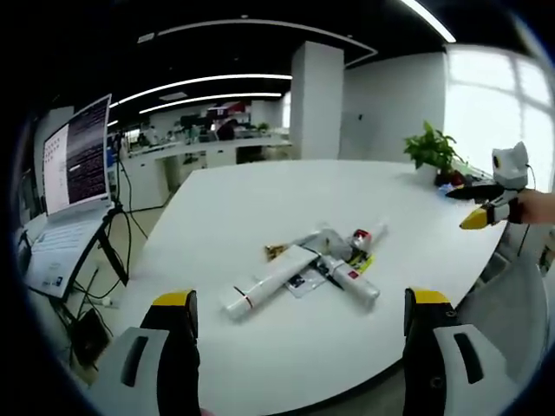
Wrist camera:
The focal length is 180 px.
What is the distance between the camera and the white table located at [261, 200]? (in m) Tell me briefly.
The distance between the lens and the white table located at [261, 200] is 0.593 metres.

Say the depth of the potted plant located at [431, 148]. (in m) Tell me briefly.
The camera is separated from the potted plant located at [431, 148] by 0.812 metres.

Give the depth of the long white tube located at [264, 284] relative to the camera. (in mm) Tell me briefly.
From the lens, the long white tube located at [264, 284] is about 255 millimetres away.

